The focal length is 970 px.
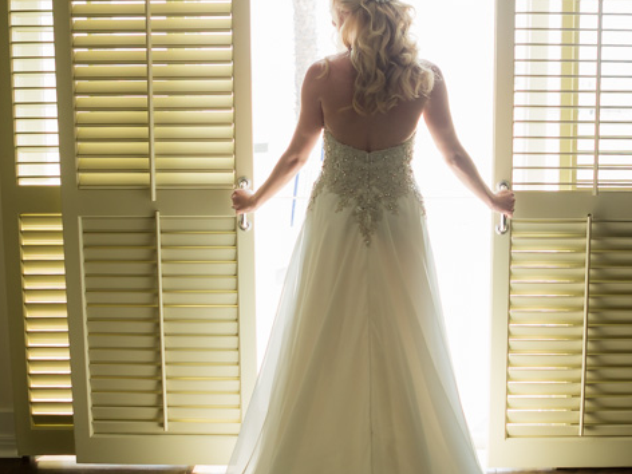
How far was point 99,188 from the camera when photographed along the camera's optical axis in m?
3.44

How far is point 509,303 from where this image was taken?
3.37 meters

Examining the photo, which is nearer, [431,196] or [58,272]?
[58,272]

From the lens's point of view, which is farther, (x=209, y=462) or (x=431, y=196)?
(x=431, y=196)

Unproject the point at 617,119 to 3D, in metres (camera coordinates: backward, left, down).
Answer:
(-3.29, -1.04, -0.40)

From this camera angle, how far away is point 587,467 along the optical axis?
3473mm

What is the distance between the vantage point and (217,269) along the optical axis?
135 inches

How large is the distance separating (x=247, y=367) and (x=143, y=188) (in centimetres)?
72

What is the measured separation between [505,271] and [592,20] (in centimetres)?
89

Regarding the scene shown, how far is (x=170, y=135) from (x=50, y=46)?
566 mm

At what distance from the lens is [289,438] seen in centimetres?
256

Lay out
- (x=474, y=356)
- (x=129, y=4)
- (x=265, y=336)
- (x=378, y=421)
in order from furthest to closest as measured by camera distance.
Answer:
(x=474, y=356), (x=265, y=336), (x=129, y=4), (x=378, y=421)

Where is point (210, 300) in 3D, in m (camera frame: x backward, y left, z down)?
(-3.45, 0.37, 0.23)

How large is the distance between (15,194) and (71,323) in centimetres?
52

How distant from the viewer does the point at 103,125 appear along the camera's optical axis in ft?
11.2

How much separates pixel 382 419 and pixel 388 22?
1.05 m

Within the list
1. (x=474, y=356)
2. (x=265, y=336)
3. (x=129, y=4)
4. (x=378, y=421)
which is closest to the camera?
(x=378, y=421)

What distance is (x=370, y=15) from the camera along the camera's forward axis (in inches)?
102

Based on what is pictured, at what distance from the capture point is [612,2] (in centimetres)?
324

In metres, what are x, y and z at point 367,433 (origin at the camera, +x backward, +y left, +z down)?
(-2.54, -0.14, 0.52)

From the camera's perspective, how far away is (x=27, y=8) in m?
3.51

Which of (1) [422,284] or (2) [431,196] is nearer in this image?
(1) [422,284]

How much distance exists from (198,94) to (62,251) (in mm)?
796
